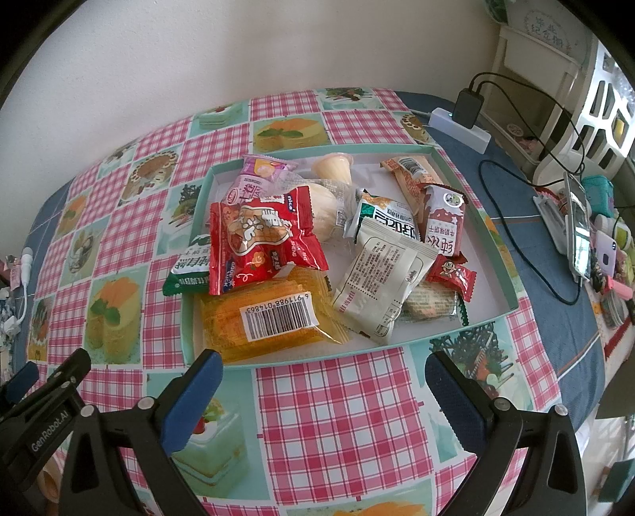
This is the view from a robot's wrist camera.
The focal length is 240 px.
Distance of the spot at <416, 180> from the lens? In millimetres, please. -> 231 mm
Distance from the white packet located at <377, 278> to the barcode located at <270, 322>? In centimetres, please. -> 8.2 cm
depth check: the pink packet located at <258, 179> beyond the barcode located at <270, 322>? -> yes
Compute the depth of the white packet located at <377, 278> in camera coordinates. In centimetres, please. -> 17.6 cm
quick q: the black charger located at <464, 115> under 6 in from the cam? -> no
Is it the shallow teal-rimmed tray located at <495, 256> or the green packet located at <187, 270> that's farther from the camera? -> the shallow teal-rimmed tray
